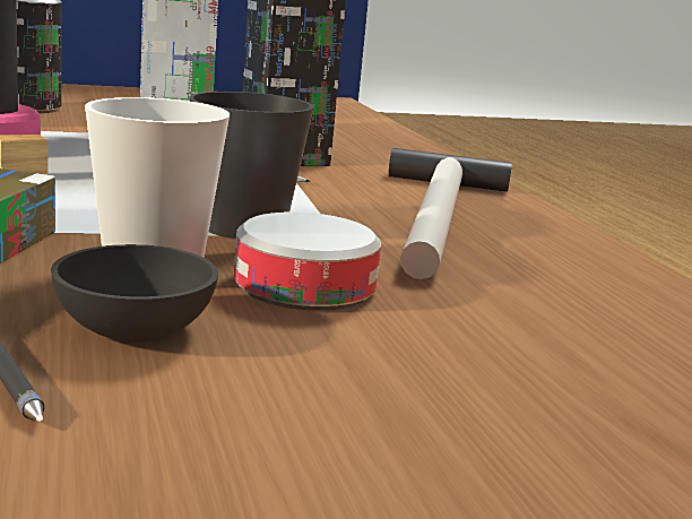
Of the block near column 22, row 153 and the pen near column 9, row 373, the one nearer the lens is the pen.
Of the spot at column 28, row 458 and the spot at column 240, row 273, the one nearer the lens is the spot at column 28, row 458.
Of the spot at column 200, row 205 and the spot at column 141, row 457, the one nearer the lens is the spot at column 141, row 457.
